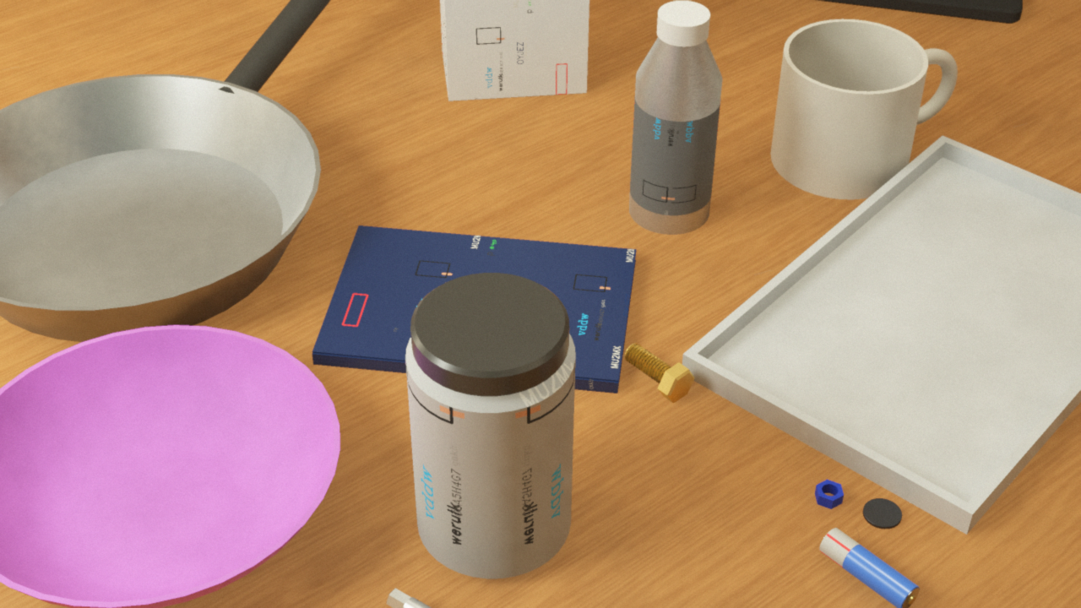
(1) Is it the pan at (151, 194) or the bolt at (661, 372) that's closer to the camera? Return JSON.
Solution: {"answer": "bolt"}
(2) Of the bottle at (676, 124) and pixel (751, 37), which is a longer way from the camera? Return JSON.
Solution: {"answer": "pixel (751, 37)"}
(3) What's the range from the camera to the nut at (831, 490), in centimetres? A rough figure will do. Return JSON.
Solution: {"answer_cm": 78}
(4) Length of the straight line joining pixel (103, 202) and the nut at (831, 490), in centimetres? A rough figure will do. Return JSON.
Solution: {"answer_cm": 49}
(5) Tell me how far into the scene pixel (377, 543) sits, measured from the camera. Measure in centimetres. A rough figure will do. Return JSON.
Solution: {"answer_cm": 76}
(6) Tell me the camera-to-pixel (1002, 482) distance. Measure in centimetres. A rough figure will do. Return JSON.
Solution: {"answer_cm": 77}
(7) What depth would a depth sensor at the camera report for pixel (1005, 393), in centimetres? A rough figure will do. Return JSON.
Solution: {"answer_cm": 83}
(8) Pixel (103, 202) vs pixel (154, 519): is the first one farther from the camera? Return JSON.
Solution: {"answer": true}
